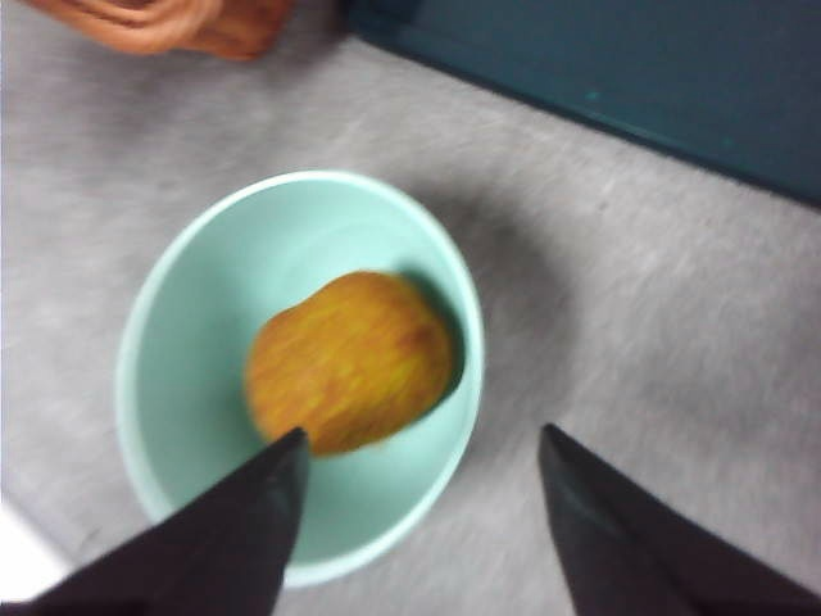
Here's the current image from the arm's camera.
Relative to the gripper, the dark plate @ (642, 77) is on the right.
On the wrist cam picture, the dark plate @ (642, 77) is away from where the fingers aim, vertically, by 7cm up.
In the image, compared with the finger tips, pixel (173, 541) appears lower.
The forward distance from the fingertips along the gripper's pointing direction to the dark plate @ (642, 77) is 12cm.
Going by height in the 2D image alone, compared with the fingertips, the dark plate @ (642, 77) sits higher.
